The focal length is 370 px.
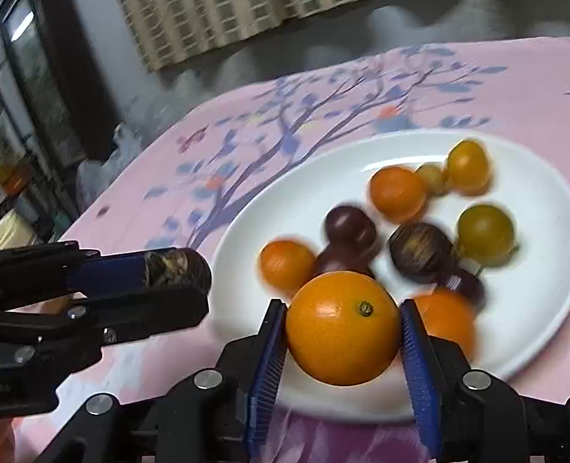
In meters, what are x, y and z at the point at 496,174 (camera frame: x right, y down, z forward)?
(0.163, -0.044, 0.253)

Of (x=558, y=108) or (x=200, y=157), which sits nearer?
(x=558, y=108)

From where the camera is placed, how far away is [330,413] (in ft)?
0.502

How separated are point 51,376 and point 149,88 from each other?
62.89 inches

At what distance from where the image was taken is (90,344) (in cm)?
10.8

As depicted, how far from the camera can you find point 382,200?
0.855 ft

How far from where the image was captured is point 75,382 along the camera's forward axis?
0.931 feet

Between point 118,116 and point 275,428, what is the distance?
1.771m

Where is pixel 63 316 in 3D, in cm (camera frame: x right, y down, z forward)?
(-7.3, 2.8, 10.4)

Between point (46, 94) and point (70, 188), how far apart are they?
0.554m

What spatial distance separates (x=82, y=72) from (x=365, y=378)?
1.775m

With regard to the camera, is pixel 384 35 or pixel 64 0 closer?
pixel 384 35

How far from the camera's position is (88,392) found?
0.884 feet

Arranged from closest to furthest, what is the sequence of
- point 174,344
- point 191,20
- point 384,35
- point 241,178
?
1. point 174,344
2. point 241,178
3. point 384,35
4. point 191,20

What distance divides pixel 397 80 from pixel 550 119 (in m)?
0.239

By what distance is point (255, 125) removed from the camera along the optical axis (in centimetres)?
54.4

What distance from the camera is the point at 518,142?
0.289 metres

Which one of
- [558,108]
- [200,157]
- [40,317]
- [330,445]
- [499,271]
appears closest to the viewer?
[40,317]

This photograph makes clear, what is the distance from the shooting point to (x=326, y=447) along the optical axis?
171 mm

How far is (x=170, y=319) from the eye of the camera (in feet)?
0.430

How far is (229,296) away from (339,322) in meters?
0.166

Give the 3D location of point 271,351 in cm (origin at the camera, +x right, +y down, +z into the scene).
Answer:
(-0.4, 3.2, 9.5)

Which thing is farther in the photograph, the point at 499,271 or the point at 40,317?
the point at 499,271
